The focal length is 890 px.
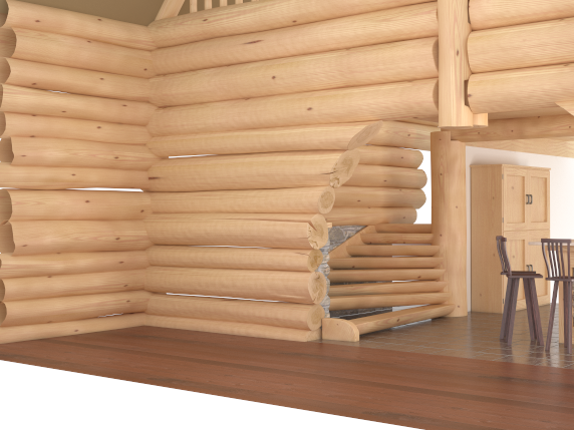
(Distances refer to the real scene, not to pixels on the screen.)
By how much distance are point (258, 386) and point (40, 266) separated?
4.72 metres

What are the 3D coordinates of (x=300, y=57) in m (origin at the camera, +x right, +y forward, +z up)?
(0.18, 11.45, 2.02)

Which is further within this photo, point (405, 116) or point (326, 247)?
point (326, 247)

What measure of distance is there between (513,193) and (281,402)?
7926 millimetres

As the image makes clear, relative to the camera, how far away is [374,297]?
12526mm

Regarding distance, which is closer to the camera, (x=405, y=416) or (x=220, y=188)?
(x=405, y=416)

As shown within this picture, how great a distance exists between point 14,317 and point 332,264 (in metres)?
4.62

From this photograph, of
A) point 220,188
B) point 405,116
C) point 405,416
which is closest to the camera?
point 405,416

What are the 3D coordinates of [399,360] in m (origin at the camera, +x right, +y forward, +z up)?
(1.24, 9.74, -1.61)

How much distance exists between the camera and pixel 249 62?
40.1 ft

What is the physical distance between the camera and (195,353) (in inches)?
415

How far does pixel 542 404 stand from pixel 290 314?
15.3 feet

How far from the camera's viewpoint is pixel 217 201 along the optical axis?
41.1 ft

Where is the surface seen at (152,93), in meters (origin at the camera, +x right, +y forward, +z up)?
(-1.96, 13.23, 1.77)

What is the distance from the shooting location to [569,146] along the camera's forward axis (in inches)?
687

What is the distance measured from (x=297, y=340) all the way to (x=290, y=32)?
3.97m

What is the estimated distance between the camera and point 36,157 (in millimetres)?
11937

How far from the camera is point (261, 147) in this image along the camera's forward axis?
11923 mm

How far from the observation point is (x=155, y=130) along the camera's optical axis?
13.2 meters

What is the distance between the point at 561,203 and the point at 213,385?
422 inches

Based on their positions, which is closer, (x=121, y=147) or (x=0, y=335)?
(x=0, y=335)

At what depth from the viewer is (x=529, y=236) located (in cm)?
1475

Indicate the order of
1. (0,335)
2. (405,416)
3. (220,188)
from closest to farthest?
1. (405,416)
2. (0,335)
3. (220,188)
